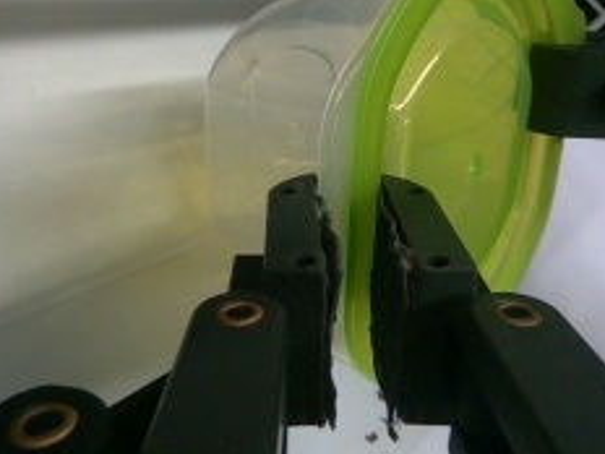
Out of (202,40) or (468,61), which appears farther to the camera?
(202,40)

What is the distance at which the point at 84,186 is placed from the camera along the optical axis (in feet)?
0.53

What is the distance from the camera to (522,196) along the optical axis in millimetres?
175

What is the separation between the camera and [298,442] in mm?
173

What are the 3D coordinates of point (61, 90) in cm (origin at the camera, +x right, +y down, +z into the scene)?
(-7.5, -4.3, 17.3)

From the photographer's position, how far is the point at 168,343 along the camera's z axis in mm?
166

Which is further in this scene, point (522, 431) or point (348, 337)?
point (348, 337)

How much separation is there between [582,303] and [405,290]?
10.28 inches

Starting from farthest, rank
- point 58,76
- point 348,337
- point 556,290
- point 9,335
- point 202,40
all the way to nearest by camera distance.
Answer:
point 556,290, point 202,40, point 58,76, point 9,335, point 348,337

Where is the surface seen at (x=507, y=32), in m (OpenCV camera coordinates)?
(0.054, -0.052, 0.149)

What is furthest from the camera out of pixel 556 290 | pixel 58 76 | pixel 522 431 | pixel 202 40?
pixel 556 290

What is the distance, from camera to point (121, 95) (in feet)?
0.61

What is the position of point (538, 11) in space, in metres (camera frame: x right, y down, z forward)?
(0.063, -0.057, 0.149)

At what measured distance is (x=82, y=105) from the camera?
0.571ft

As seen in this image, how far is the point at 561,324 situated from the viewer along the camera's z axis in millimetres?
70

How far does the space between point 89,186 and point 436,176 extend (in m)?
0.10

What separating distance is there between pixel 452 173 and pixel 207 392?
117 mm

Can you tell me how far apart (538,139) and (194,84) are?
0.12 meters

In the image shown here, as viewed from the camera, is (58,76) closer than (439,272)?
No

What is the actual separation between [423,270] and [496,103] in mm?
98

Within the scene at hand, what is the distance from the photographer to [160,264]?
6.97 inches

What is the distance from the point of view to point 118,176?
0.555ft

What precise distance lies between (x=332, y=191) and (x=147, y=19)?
139mm
